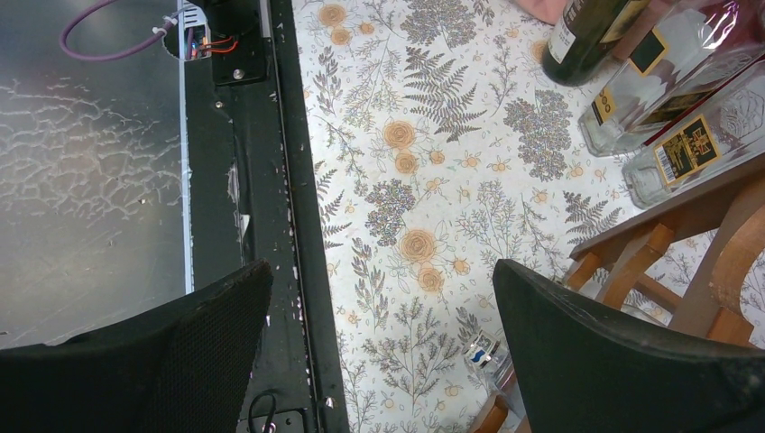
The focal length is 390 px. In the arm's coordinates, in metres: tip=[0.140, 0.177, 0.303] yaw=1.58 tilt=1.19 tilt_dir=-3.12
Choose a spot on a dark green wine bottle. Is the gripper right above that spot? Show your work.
Dark green wine bottle: pixel (594, 24)
Going straight down, the gripper lands at: (390, 321)
Offset right in the picture ≈ 0.221 m
Offset up in the picture ≈ 0.302 m
Picture right, in the arm's axes = (cos(yaw), sin(yaw)) = (cos(1.58), sin(1.58)) = (-0.009, 1.000)
Picture up, in the arm's axes = (-sin(yaw), cos(yaw)) = (-1.000, -0.009)
Move = offset right × picture right + offset up × picture up = 0.221 × (-0.009, 1.000) + 0.302 × (-1.000, -0.009) = (-0.304, 0.218) m
Goal = tip + move = (0.140, 0.177) + (-0.304, 0.218) = (-0.164, 0.395) m
Length of the move = √((-0.304)² + 0.218²) = 0.374 m
Lined up (within 0.02 m)? 0.374 ≥ 0.02, so no
